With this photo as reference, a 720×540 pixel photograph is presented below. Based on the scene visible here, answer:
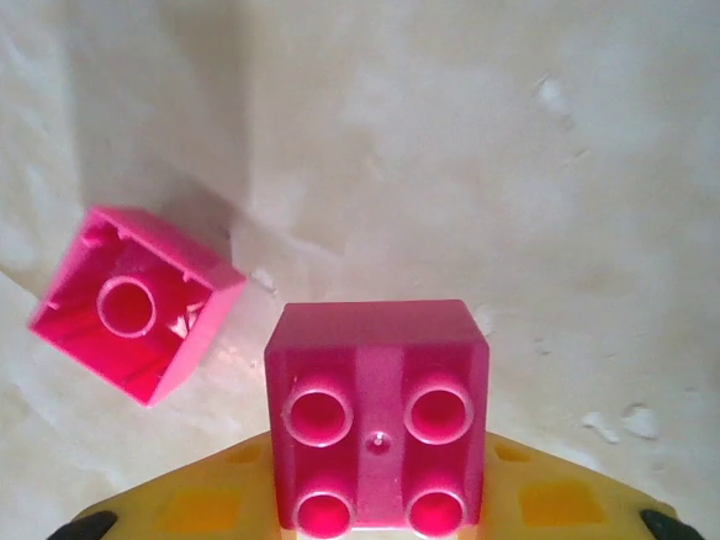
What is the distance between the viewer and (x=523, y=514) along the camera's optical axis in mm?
64

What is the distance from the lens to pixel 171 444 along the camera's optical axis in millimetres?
129

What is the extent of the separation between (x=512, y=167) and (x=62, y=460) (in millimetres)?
142

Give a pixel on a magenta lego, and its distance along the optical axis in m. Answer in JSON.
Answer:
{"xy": [377, 408], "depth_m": 0.066}

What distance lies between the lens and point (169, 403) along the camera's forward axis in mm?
128

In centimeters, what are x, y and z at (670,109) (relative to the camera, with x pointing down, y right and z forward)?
(-3.7, 7.1, 10.9)

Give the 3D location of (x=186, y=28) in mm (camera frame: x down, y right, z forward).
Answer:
(-58, -41, 116)

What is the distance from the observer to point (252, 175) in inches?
4.69

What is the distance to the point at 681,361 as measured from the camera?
0.379 feet

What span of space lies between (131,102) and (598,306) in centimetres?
12.4

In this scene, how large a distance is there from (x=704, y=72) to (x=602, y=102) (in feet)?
0.075

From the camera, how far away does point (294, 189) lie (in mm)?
119

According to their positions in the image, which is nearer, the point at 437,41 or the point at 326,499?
the point at 326,499

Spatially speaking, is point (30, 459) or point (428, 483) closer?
point (428, 483)

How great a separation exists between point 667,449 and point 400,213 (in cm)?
8.9

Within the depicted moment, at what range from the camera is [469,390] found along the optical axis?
0.215 feet

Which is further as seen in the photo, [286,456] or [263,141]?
[263,141]

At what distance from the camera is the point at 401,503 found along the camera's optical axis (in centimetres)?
6.9
